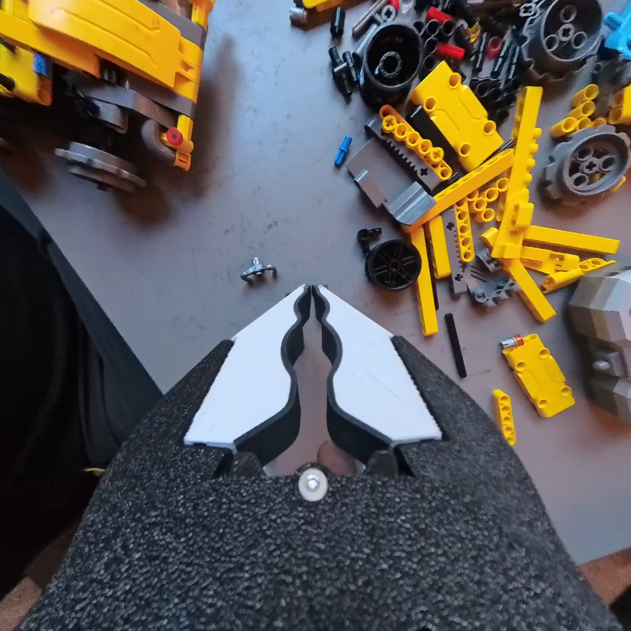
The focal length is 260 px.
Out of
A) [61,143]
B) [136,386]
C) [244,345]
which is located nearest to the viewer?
[244,345]

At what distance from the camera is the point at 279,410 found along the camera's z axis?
0.230 ft

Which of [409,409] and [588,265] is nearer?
[409,409]

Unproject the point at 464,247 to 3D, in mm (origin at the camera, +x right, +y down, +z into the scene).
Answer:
(92, -42, 164)

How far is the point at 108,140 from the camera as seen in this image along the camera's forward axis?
147 millimetres

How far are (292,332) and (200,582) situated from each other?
0.228 feet

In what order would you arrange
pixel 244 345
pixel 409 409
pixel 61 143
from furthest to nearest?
1. pixel 61 143
2. pixel 244 345
3. pixel 409 409

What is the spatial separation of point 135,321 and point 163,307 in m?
0.023

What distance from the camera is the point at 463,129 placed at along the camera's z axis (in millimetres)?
151

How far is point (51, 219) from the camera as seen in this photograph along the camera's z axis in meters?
0.178

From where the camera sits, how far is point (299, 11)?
0.145 meters

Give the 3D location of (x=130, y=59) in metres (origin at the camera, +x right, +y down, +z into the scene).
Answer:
(-0.083, -0.114, 0.118)

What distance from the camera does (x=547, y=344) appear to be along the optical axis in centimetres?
18.1

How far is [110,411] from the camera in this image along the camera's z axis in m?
0.289

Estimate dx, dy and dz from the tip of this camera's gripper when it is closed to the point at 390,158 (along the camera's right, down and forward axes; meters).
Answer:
(0.046, -0.082, 0.008)

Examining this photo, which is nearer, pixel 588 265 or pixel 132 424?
pixel 588 265

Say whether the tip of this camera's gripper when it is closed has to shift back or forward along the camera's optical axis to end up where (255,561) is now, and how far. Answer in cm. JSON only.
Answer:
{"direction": "back", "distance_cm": 11.1}

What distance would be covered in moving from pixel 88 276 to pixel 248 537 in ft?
0.699

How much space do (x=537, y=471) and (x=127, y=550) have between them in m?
0.264

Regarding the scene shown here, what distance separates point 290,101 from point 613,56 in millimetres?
173

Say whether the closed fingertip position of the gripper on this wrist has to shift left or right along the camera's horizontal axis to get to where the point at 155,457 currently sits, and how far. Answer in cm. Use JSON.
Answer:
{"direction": "left", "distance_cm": 3.6}

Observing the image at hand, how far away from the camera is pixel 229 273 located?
0.181 m

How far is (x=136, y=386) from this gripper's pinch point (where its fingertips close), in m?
0.252

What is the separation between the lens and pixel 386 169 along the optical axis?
162 millimetres

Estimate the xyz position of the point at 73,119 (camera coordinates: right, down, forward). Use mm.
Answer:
(-132, -107, 145)

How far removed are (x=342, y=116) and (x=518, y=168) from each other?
10.7 cm

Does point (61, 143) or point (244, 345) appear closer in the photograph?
point (244, 345)
